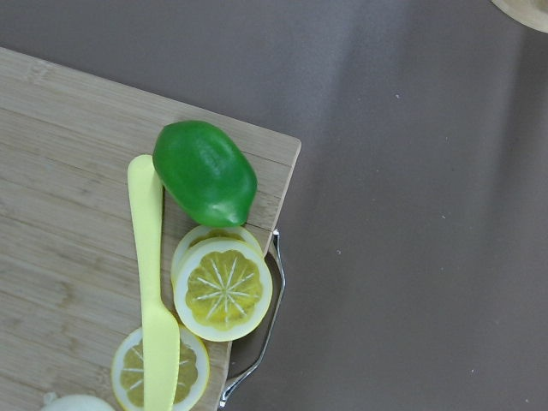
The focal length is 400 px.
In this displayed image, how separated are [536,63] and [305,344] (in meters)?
0.263

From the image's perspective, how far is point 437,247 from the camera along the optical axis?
271 mm

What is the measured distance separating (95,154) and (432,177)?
23.2 centimetres

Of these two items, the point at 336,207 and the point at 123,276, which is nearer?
the point at 123,276

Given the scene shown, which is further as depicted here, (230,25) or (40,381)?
(230,25)

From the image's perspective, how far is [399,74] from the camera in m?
0.289

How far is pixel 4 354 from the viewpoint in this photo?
0.814 ft

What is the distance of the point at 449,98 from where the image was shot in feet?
0.939

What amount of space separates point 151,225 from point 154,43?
0.454ft

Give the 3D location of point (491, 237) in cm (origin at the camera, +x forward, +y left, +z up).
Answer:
(27.2, -14.9, -2.3)

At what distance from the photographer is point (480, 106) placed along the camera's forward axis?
28.5cm

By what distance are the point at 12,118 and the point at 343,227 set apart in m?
0.239

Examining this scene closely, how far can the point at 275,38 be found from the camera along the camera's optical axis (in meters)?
0.292

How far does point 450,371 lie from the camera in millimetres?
259

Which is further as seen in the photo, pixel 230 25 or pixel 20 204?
pixel 230 25

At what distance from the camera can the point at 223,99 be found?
285 mm

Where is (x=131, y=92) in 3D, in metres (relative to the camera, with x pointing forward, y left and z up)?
(0.272, 0.099, 0.077)

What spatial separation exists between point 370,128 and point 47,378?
0.880ft

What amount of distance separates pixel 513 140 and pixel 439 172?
59 millimetres

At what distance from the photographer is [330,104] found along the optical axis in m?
0.285

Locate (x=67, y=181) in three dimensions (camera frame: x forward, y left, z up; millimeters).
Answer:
(263, 138, 15)
